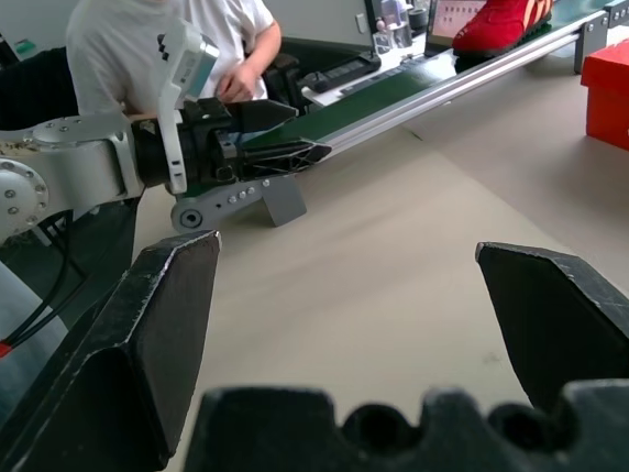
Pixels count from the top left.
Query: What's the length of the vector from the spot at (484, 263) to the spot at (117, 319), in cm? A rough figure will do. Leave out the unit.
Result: 8
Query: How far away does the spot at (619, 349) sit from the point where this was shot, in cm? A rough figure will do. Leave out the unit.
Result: 6
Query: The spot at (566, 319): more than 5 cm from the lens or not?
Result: yes
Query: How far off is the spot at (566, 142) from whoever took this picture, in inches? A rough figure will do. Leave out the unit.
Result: 18
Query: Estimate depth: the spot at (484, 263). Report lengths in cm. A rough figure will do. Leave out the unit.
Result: 10
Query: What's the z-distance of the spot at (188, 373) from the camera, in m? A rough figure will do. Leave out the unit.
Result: 0.08
